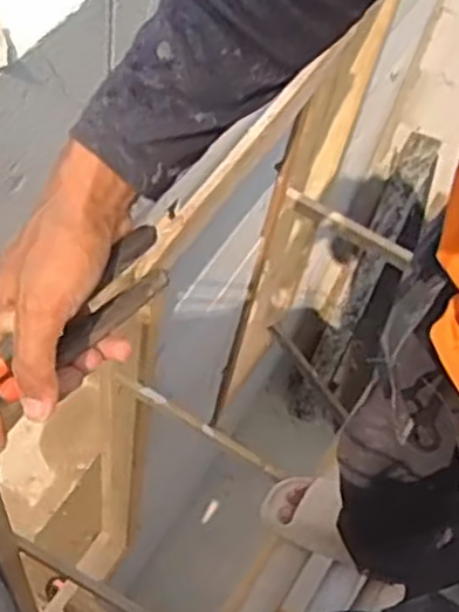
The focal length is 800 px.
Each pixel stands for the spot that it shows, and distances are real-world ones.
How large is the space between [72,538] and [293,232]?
123.2 centimetres

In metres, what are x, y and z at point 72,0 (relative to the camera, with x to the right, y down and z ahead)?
(-0.135, -0.256, 0.705)

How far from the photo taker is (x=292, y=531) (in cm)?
132.3

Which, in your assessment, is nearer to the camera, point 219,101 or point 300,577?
point 219,101

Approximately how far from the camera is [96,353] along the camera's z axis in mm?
481

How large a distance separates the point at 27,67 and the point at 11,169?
0.100 metres

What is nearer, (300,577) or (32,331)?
(32,331)

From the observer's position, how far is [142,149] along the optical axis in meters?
0.436

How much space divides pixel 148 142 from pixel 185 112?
25 mm

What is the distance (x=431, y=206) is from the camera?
287.6 cm

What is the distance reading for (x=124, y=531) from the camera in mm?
2297

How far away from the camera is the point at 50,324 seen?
16.16 inches

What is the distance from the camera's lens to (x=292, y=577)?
131.6cm

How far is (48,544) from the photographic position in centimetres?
257.8

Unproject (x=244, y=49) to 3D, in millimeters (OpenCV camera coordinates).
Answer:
(6, -131, 436)

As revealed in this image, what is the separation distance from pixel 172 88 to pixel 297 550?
106.2 centimetres

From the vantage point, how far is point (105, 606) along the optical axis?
4.243ft

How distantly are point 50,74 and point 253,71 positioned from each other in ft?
1.055

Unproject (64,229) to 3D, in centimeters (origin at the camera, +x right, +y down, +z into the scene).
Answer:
(-8.6, -3.9, 41.7)

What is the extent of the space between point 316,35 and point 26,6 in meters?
0.337
